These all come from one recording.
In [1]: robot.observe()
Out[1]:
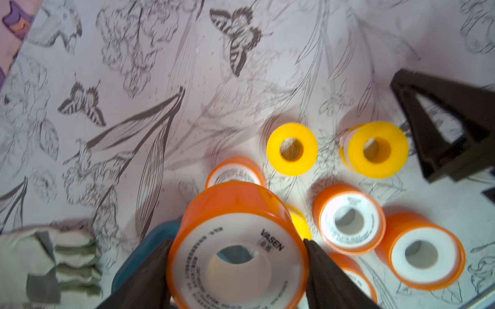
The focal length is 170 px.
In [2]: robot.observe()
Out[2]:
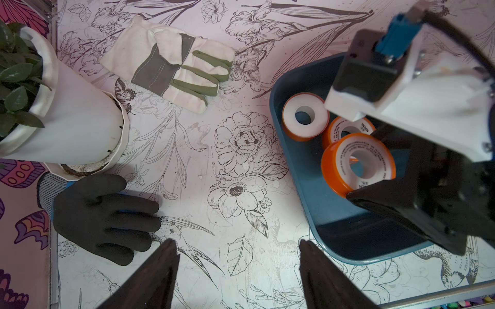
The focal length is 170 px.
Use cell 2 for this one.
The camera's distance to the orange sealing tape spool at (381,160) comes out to 18.0 cm.
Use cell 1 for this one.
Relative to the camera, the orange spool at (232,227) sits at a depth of 8.0 cm.
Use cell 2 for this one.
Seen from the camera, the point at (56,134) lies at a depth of 22.8 cm.
